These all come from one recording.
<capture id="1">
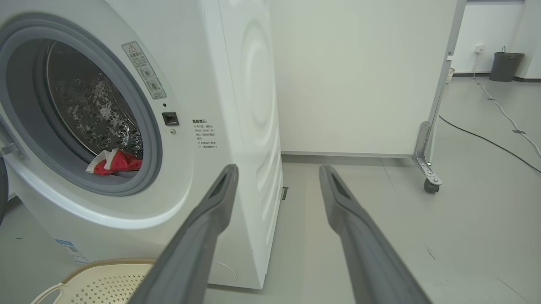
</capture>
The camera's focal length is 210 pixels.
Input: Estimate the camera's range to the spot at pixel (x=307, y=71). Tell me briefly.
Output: 31.2 in.
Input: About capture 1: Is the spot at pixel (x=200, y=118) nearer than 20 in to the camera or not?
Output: yep
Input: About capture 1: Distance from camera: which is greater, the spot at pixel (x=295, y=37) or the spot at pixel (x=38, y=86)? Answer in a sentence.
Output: The spot at pixel (x=295, y=37) is deeper.
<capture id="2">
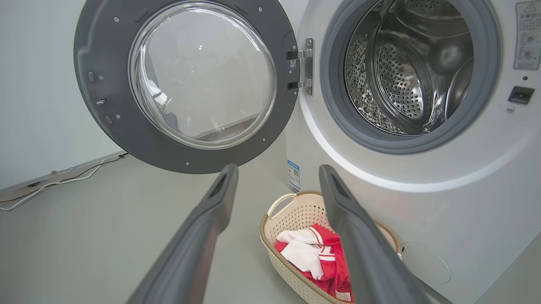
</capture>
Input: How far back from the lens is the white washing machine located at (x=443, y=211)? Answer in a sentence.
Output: It's 14.8 in away.
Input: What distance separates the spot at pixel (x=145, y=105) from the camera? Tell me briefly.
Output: 15.7 in, roughly.
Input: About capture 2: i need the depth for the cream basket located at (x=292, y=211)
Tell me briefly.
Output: Maybe 23.4 in.
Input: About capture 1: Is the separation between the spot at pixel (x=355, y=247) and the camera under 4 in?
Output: yep
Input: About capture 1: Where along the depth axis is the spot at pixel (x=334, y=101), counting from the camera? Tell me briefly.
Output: Somewhere near 32.6 in.
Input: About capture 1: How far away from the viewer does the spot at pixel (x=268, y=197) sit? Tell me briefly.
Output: Roughly 22.8 in from the viewpoint.
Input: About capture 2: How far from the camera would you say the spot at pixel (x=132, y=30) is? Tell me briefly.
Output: Looks like 13.7 in.
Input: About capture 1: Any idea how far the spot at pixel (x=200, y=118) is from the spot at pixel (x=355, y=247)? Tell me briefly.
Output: Estimated: 10.7 in.
